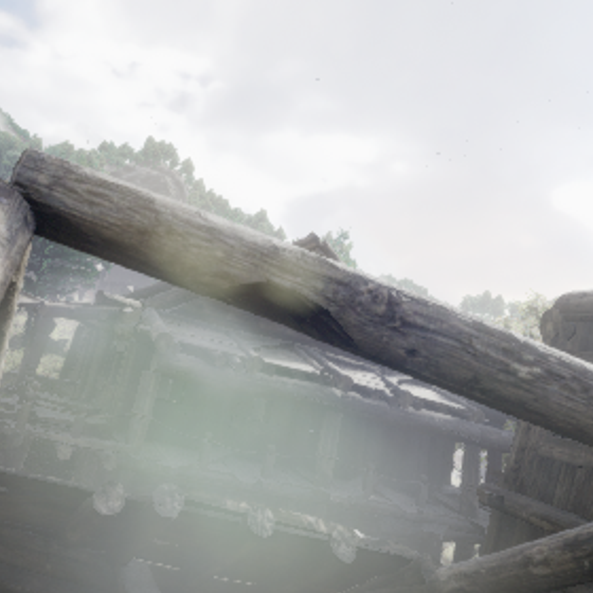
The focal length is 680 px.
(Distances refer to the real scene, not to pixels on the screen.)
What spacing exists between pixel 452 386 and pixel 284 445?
14.6 meters

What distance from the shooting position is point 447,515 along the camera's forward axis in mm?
17303

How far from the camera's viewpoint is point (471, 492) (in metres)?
17.8

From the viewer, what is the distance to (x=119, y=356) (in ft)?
58.7

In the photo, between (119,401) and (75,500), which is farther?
(119,401)

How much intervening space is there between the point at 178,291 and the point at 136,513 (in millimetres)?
11538

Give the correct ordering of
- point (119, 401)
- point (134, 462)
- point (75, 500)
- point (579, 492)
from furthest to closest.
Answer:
point (119, 401) > point (134, 462) > point (579, 492) > point (75, 500)

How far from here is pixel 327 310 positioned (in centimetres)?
366

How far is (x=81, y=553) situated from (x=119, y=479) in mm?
6932

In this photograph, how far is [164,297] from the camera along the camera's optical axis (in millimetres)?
17176

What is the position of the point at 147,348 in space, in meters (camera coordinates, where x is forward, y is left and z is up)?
(16.52, 3.78, -1.32)

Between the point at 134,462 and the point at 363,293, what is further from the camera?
the point at 134,462

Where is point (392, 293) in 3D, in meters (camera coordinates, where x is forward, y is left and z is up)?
(3.81, -0.50, 0.01)

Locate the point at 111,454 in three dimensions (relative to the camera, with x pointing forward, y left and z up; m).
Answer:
(13.63, 3.88, -3.29)

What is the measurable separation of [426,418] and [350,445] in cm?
260

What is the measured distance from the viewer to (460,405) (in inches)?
733

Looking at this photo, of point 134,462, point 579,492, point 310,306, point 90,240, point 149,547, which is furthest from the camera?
point 134,462

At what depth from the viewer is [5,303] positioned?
385 cm

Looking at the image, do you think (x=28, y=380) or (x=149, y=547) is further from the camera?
(x=28, y=380)

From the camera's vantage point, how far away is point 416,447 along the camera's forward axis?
64.8 ft

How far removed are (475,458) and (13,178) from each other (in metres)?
16.5

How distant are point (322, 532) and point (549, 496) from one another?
413 centimetres

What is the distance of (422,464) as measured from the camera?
19887 millimetres
